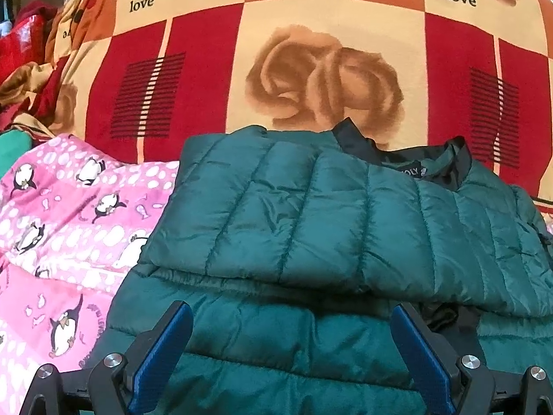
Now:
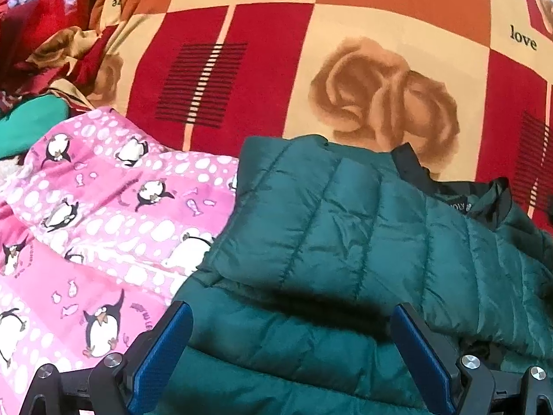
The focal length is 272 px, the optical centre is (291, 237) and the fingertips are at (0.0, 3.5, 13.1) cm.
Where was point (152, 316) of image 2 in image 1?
[103, 313]
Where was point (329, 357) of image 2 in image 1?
[259, 333]
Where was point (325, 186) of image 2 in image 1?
[255, 169]
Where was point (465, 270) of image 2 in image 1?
[414, 230]
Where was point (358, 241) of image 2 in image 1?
[287, 215]
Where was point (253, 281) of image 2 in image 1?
[182, 265]
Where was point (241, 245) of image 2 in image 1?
[170, 233]
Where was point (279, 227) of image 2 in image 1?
[205, 212]
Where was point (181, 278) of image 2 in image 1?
[125, 275]
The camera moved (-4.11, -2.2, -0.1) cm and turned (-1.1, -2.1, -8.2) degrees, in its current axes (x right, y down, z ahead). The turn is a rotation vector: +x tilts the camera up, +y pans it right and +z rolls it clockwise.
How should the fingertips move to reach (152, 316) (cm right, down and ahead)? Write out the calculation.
In image 1: (103, 313)
Lens distortion: too large to triangulate
Depth ~ 16.5 cm
Right of the camera ~ -9.7 cm
Down from the camera ~ 5.4 cm
Offset = (right, down, depth) - fingertips = (-9.7, 5.4, 16.5) - (0.0, 3.5, 13.1) = (-9.7, 1.9, 3.4) cm
Between the fingers? no
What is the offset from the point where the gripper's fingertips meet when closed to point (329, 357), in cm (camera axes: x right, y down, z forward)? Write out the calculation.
In image 1: (259, 333)
Lens distortion: small
Without the rotation = (259, 333) rotated by (1.1, 2.1, 8.2) degrees = (256, 322)
Parallax in x = 256 - 329 = -73 px
Pixels from centre = 256 - 291 = -35 px
Depth = (focal length * move right - pixels from centre * move ahead) / parallax = (272 * (-4.11) - (-35) * (-0.1)) / (-73) = (-1117.92 - 3.5) / (-73) = -1121.42 / (-73) = 15.4 cm
Right of the camera ~ 2.3 cm
Down from the camera ~ 7.3 cm
Offset = (right, down, depth) - fingertips = (2.3, 7.3, 15.4) - (0.0, 3.5, 13.1) = (2.3, 3.8, 2.3) cm
Between the fingers? no
